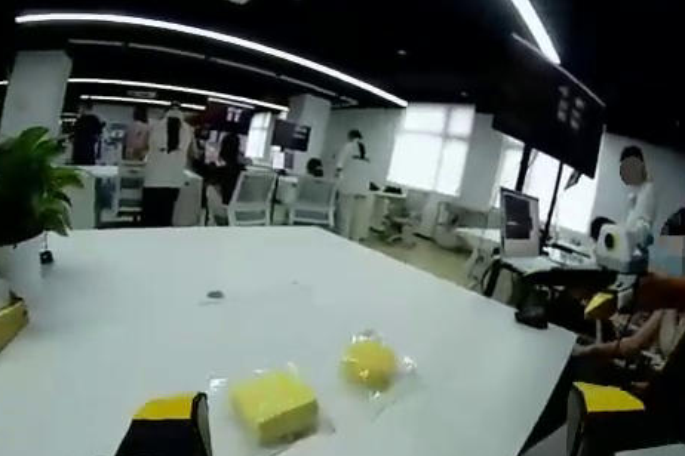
Q: Set the gripper width for the rounder block located at [369, 361]: how wide is it?
(A) 7.8 cm (B) 14.3 cm
A: A
Q: What is the direct line distance between the rounder block located at [369, 361] and the square block located at [273, 404]?
(A) 16.9 cm (B) 9.4 cm
A: A
Q: Which is farther out, the square block located at [273, 404] or the white table located at [131, 323]?
(A) the square block (B) the white table
A: B
Q: At what distance from the camera does the rounder block located at [369, 361] appear?
(A) 43.3 cm (B) 27.6 cm
A: A
